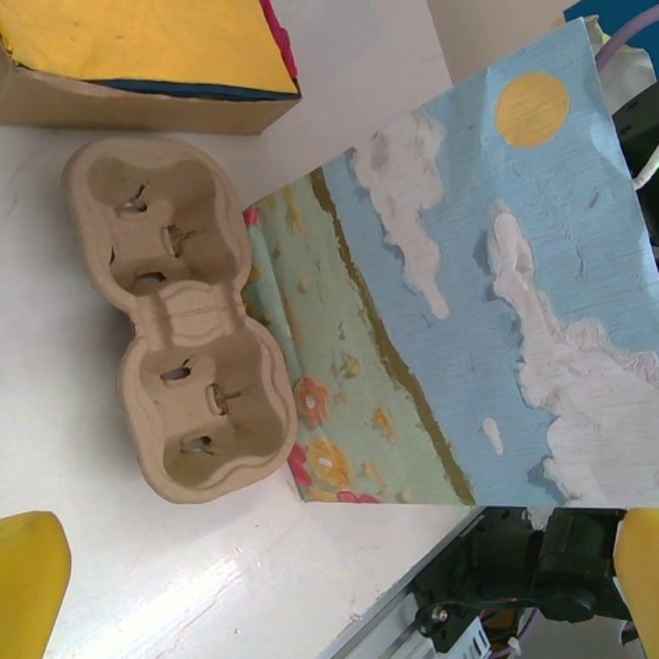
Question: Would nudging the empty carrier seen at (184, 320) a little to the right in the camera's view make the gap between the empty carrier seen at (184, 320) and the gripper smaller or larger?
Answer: smaller

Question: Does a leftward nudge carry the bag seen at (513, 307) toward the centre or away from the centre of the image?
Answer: toward the centre

